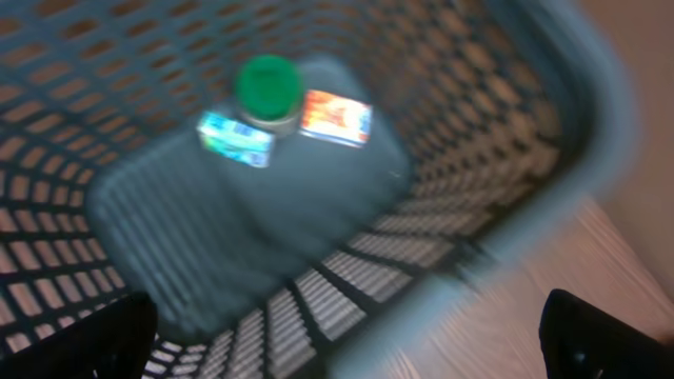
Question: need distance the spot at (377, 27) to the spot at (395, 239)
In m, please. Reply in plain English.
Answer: I'd say 0.222 metres.

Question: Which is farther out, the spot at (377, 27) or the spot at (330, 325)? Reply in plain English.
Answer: My answer is the spot at (377, 27).

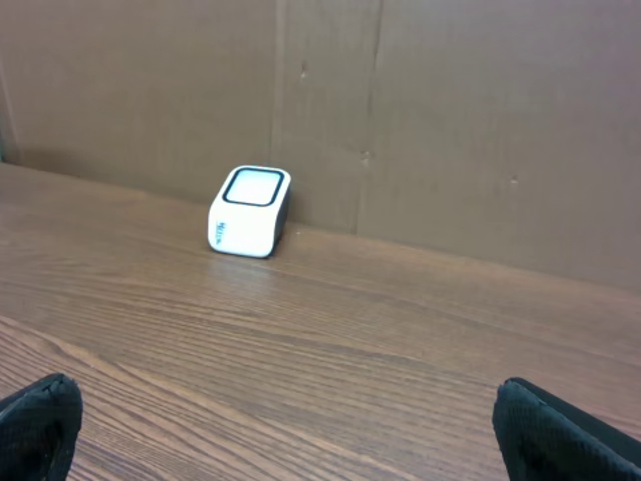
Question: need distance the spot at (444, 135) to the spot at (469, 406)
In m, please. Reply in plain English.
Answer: I'd say 0.345 metres.

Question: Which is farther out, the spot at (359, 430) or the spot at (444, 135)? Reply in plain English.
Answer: My answer is the spot at (444, 135).

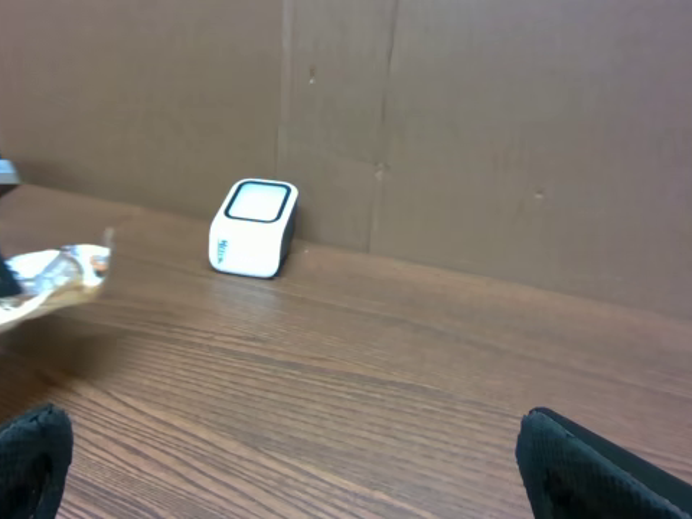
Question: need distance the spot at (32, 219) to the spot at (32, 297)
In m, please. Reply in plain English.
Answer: I'd say 0.461 metres.

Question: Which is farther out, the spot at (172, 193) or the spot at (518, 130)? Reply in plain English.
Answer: My answer is the spot at (172, 193).

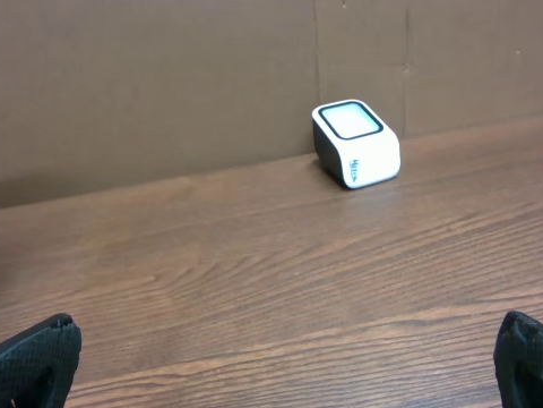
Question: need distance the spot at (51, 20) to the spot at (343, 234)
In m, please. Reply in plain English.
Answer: I'd say 0.492 metres.

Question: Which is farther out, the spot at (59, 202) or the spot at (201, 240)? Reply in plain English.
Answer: My answer is the spot at (59, 202).

